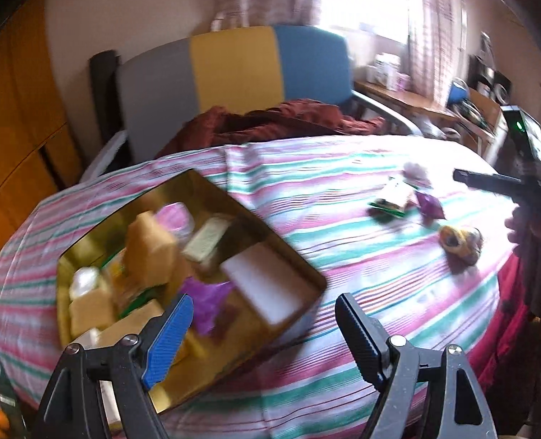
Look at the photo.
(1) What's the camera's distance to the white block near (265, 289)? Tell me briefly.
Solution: 206 mm or so.
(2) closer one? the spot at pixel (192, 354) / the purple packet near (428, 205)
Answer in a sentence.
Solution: The spot at pixel (192, 354) sits closer.
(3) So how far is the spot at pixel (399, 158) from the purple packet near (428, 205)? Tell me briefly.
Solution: Best guess: 204 mm.
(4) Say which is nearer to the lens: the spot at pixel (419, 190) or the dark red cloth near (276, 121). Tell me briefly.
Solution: The spot at pixel (419, 190).
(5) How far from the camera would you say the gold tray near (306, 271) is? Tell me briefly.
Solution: Estimated at 204 mm.
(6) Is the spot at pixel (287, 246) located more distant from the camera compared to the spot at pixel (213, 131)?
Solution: No
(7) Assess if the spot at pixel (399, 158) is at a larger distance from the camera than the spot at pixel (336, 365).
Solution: Yes
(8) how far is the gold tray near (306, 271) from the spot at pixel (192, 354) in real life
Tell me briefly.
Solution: Straight line: 144 mm.
